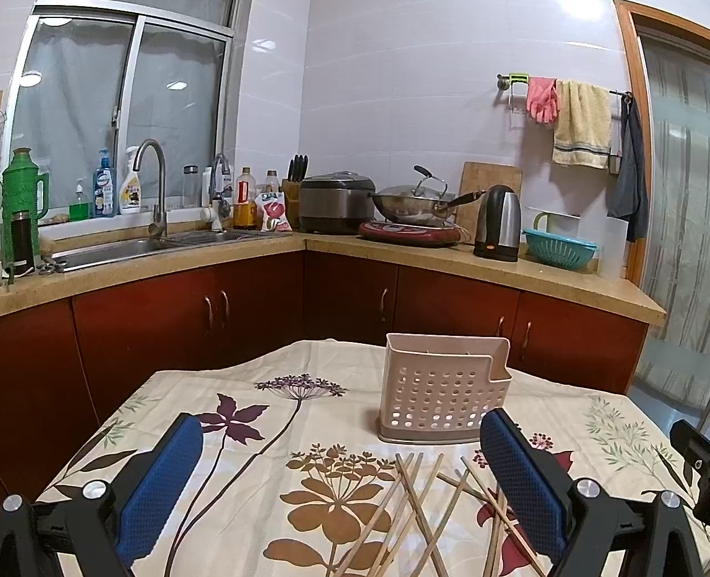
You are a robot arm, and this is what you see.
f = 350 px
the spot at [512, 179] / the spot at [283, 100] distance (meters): 1.26
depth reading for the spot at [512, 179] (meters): 1.26
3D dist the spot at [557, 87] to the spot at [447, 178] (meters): 0.66
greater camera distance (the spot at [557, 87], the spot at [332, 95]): spot at [332, 95]
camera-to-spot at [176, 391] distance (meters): 0.53
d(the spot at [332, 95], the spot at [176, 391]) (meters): 1.69
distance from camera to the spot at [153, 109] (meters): 1.23
